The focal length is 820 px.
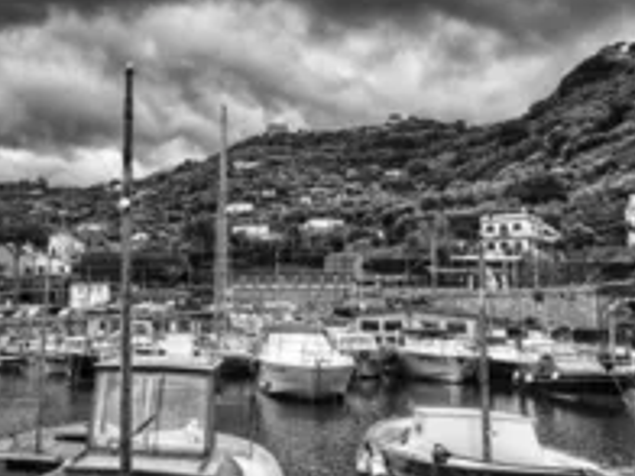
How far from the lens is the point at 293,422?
3455 centimetres

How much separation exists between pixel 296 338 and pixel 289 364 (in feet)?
13.0

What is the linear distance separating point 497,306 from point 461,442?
53649 mm

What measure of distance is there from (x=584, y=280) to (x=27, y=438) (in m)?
63.6

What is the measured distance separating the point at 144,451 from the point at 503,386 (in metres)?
39.3

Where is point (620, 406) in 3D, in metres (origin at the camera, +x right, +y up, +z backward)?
(13.02, -7.54, -40.75)

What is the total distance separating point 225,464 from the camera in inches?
466

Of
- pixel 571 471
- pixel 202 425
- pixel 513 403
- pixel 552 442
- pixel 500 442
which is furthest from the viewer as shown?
pixel 513 403

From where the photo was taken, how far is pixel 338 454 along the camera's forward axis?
89.7 ft

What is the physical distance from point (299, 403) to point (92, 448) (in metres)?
30.3

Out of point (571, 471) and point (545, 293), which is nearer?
point (571, 471)

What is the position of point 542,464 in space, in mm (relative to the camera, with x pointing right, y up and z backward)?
(4029, -4287, -16884)

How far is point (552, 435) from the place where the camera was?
32.6 metres

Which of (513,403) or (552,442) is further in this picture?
(513,403)

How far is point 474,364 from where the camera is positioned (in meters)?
49.1

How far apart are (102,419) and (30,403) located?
3182 centimetres

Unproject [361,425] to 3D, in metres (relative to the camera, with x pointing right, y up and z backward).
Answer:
(1.37, -7.46, -33.83)

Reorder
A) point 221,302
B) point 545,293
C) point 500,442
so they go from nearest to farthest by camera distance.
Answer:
1. point 500,442
2. point 221,302
3. point 545,293

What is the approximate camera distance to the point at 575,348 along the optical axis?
54152 mm

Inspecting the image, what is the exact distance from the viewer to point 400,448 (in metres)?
18.9

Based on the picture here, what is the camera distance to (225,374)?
53.0 m

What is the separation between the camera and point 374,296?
80.1 m

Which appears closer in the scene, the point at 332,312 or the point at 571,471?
the point at 571,471
